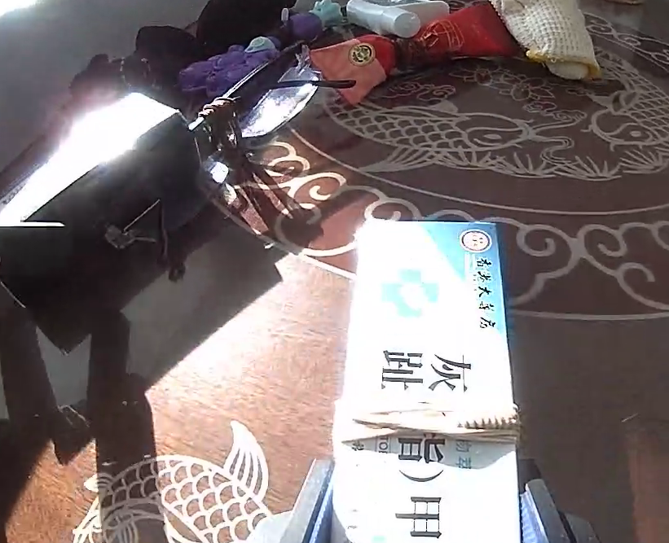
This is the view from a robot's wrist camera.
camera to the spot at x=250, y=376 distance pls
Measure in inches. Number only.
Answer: 6.0
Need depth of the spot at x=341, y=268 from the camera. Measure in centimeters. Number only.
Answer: 17.5
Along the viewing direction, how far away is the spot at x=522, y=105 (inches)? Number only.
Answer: 9.3
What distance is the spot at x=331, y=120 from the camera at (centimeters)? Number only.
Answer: 24.3
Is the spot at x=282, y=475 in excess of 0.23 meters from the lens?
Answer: No.
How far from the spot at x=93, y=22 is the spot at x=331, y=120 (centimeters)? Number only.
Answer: 22.6
